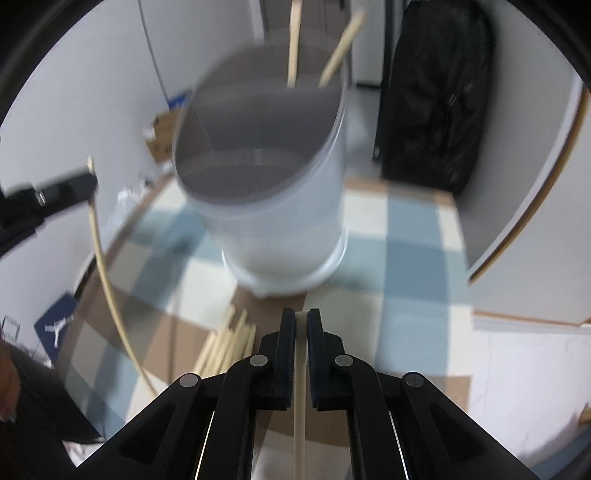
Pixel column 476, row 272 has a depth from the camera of 315 millimeters.
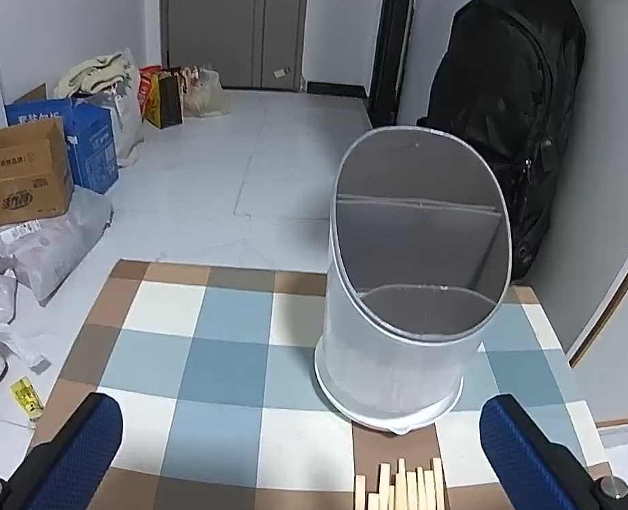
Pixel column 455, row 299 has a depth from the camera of 229 millimeters.
